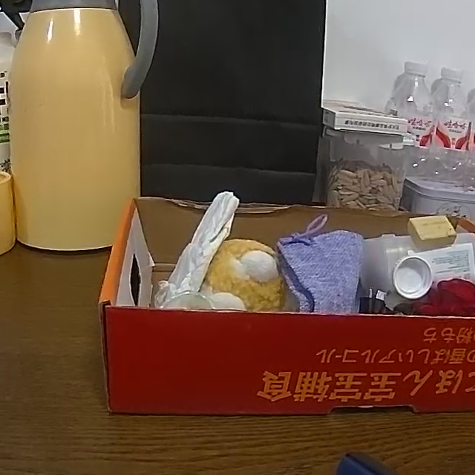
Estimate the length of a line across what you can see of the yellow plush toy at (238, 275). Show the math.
True span ~ 4.6 cm
Edges: (205, 275), (280, 275)
Span in pixels = 280 - 205 = 75 px
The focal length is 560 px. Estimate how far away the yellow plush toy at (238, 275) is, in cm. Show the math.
Depth = focal length * true span / span in pixels = 560 * 4.6 / 75 = 34.3 cm
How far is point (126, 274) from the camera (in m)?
0.37
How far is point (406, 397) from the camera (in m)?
0.31
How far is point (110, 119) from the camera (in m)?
0.52
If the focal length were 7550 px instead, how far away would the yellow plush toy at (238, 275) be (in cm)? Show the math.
Depth = focal length * true span / span in pixels = 7550 * 4.6 / 75 = 463.1 cm
